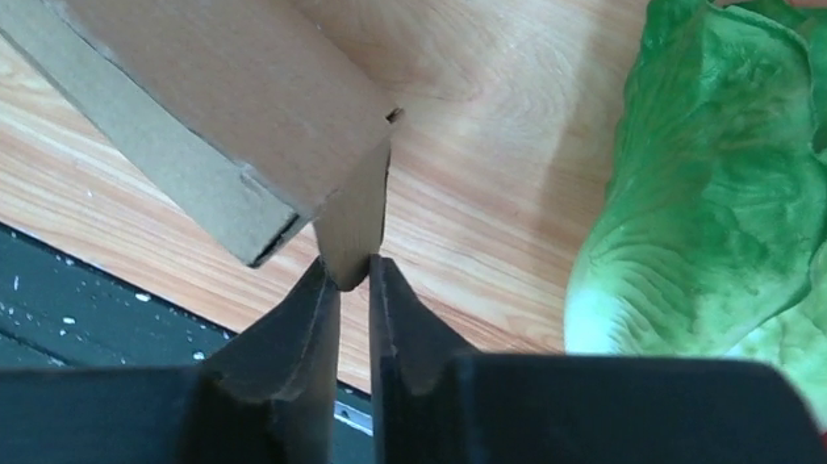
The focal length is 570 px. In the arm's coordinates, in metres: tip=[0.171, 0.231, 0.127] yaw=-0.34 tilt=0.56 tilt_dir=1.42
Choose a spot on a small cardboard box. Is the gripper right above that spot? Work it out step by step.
Small cardboard box: at (229, 100)
Going straight down, the gripper lands at: (371, 161)
Gap right in the picture ~ -0.019 m
Gap up in the picture ~ 0.047 m
Picture right, in the arm's axes = (cos(yaw), sin(yaw)) = (cos(-0.34), sin(-0.34)) = (0.943, -0.333)
Picture up, in the arm's axes = (-sin(yaw), cos(yaw)) = (0.333, 0.943)
Move = gap right * picture right + gap up * picture up = -0.019 * (0.943, -0.333) + 0.047 * (0.333, 0.943) = (-0.002, 0.051) m
Target = tip + move = (0.171, 0.231) + (-0.002, 0.051) = (0.169, 0.282) m
Distance to move = sqrt((-0.002)**2 + 0.051**2) = 0.051 m
Lined up (within 0.02 m)? 0.051 >= 0.02, so no
